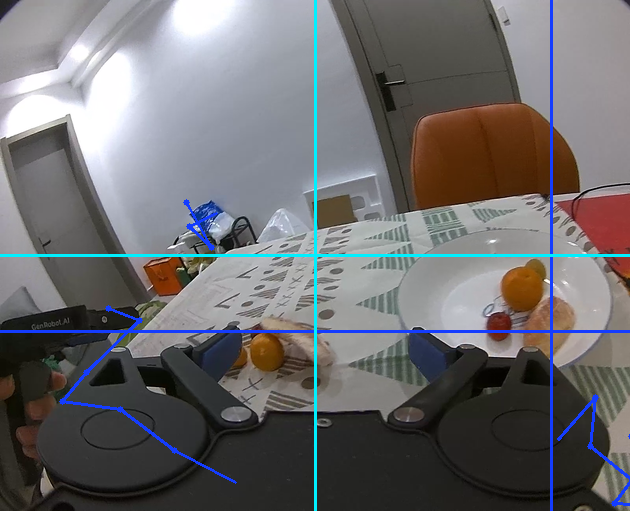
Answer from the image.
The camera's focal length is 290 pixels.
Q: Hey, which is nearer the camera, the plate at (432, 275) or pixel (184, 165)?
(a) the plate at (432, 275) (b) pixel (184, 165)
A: a
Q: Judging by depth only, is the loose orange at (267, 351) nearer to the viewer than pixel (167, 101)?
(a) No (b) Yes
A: b
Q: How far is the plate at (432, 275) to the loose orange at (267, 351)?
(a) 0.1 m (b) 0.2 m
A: b
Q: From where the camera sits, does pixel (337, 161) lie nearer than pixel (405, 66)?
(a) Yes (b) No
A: b
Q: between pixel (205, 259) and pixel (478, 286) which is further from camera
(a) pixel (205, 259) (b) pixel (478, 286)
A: a
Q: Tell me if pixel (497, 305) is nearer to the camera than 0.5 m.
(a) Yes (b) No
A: a
